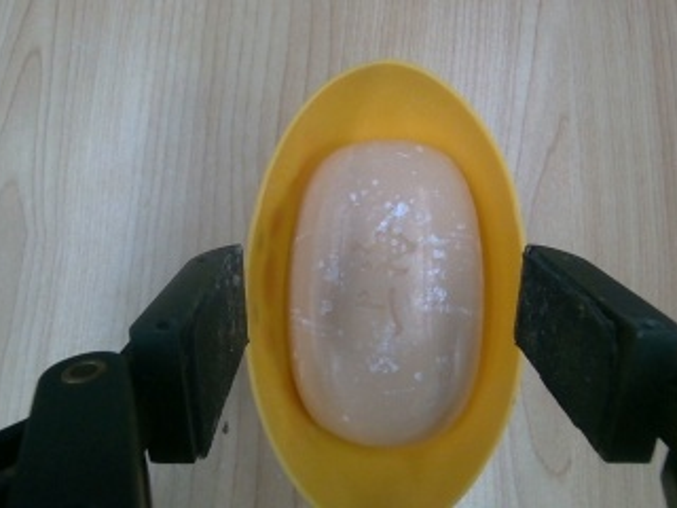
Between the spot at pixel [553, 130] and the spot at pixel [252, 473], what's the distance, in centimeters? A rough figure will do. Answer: 18cm
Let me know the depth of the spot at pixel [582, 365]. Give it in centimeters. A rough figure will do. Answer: 8cm
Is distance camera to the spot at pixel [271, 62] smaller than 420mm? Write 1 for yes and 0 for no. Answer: 1
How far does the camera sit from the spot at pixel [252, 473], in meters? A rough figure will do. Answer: 0.17m
